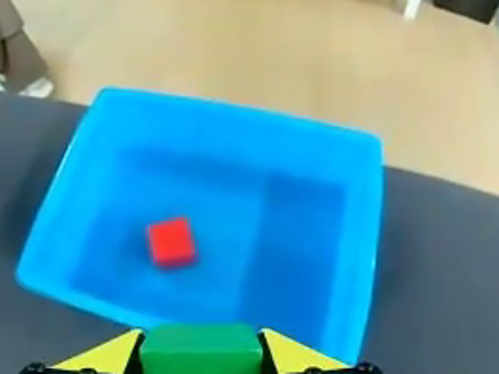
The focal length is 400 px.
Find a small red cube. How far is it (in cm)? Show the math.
Location: (171, 242)
Edges: (165, 221), (177, 267)
Size in the image = sqrt((177 - 165)**2 + (267 - 221)**2) = 48 px
Real size ~ 3.5 cm
Distance = focal length * real size / size in the image = 400 * 3.5 / 48 = 29.2 cm
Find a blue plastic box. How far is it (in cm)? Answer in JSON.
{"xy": [276, 191], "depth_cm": 33.5}
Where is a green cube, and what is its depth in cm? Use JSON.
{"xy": [201, 367], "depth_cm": 9.4}
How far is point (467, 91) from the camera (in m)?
1.26
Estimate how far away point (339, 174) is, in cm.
31.9
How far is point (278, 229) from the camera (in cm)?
32.1
